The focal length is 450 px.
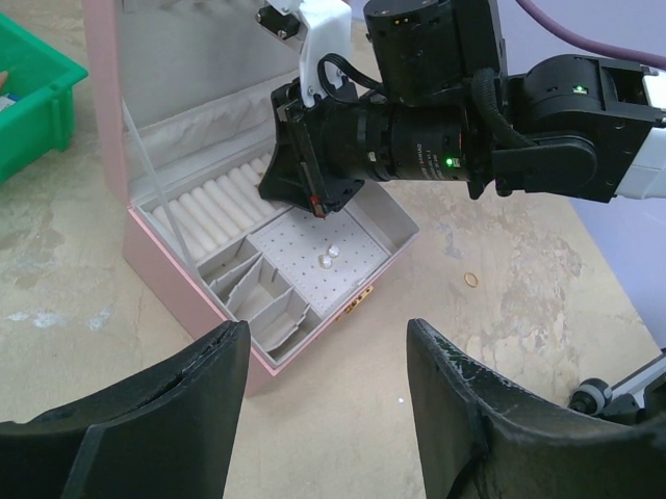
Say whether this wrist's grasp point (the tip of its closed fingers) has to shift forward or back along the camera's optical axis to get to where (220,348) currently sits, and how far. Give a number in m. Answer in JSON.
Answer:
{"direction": "back", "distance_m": 0.033}

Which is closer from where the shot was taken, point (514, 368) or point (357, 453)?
point (357, 453)

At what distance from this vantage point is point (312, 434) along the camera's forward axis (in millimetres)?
403

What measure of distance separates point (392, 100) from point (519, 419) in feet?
0.758

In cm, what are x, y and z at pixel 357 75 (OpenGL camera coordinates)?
(1.7, 11.9, -30.5)

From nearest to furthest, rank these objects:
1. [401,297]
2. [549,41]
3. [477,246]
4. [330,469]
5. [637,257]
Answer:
1. [330,469]
2. [401,297]
3. [477,246]
4. [637,257]
5. [549,41]

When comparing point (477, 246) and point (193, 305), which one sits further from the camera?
point (477, 246)

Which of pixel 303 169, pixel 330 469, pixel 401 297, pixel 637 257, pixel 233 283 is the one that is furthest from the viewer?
pixel 637 257

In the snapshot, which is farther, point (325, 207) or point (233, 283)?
point (233, 283)

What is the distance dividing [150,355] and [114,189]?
0.138m

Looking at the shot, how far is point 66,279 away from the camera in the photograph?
0.377 meters

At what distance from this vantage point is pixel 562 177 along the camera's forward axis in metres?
0.241

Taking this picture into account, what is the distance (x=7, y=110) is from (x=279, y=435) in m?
0.335

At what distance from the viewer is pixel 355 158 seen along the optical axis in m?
0.311

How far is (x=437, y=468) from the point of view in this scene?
98 millimetres

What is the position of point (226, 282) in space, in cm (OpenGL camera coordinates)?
(-8.5, -2.6, -36.0)

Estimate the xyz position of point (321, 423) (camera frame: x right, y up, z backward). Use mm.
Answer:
(-11, -161, -411)

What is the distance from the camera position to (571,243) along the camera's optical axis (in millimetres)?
743

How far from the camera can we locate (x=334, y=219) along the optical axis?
0.436 metres

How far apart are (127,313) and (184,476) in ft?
1.078

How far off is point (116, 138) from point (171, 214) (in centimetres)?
7.3

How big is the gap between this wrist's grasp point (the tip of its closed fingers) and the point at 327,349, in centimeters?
31.1

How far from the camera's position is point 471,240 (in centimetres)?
63.1

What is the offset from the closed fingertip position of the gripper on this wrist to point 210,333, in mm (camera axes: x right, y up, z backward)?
(-33, 3, 20)

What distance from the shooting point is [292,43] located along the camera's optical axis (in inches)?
11.86

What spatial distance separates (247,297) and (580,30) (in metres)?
0.775

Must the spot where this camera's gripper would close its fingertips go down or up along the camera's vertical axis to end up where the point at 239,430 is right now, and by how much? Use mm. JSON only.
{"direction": "down", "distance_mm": 127}
